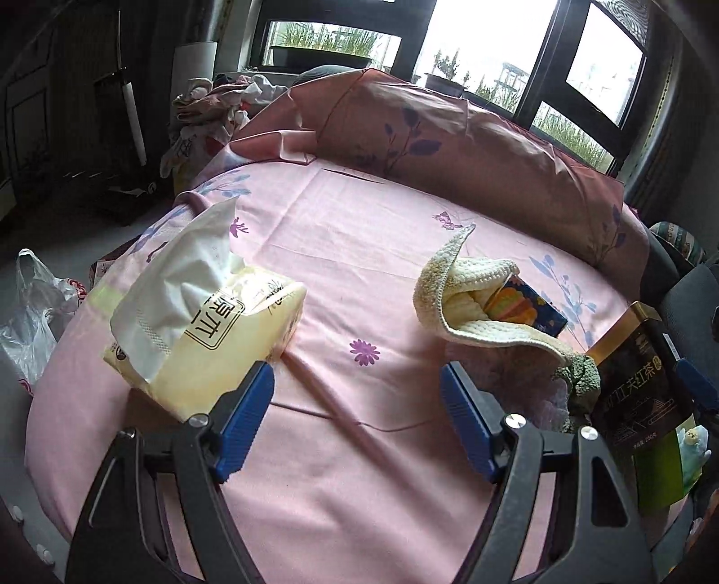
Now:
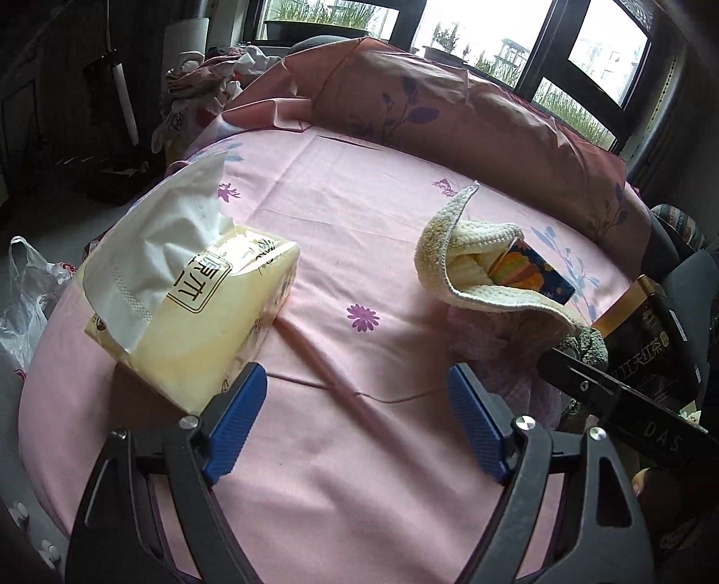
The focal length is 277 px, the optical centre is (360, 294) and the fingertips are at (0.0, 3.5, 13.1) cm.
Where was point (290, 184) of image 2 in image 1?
[295, 220]
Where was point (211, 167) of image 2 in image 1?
[224, 209]
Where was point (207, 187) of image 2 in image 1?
[220, 228]
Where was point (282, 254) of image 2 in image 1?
[289, 295]
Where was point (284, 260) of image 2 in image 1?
[291, 300]
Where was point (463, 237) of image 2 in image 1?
[459, 276]
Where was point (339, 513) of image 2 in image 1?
[341, 531]
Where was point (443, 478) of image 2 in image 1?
[438, 501]
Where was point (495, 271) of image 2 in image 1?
[491, 306]
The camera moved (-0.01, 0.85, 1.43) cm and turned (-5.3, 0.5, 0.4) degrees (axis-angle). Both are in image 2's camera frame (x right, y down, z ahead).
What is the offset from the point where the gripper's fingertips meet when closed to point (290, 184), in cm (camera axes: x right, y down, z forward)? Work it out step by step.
In image 1: (295, 220)
Lens distortion: small
Without the rotation = (295, 220) rotated by (5.3, -0.5, -0.4) degrees = (290, 192)
Shift in y = 192 − 184 = 8 px, too small to triangulate
Depth by eye ≈ 28.8 cm
Right of the camera ≈ -7.9 cm
Down from the camera ≈ -12.4 cm
Offset = (right, down, depth) − fingertips = (-7.9, -12.4, 28.8) − (0.0, 3.5, 13.1) = (-7.9, -15.9, 15.7) cm
Would closing now pinch that exact spot? no
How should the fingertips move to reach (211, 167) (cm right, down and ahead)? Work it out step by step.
In image 1: (224, 209)
Lens distortion: too large to triangulate
Depth by eye ≈ 13.4 cm
Right of the camera ≈ -8.8 cm
Down from the camera ≈ -7.5 cm
Offset = (right, down, depth) − fingertips = (-8.8, -7.5, 13.4) − (0.0, 3.5, 13.1) = (-8.8, -11.0, 0.3) cm
Would closing now pinch that exact spot? no
